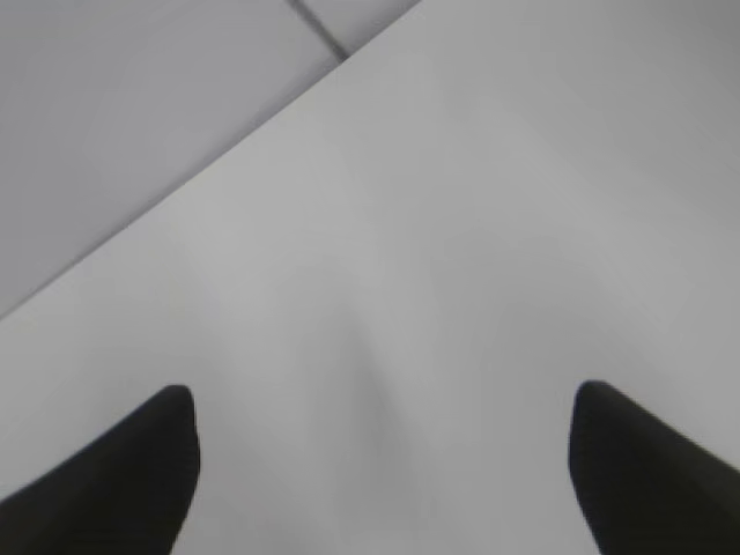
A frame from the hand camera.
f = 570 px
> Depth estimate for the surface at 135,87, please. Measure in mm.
304
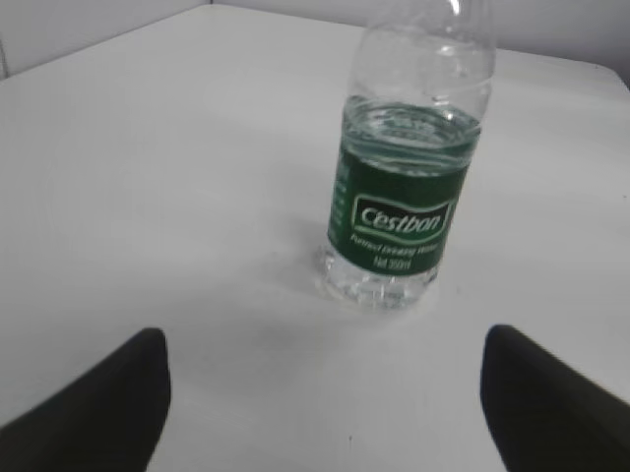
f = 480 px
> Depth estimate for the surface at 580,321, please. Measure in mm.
246
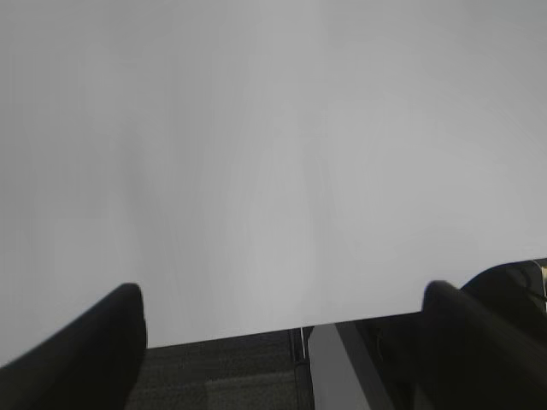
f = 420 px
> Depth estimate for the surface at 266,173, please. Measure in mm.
274
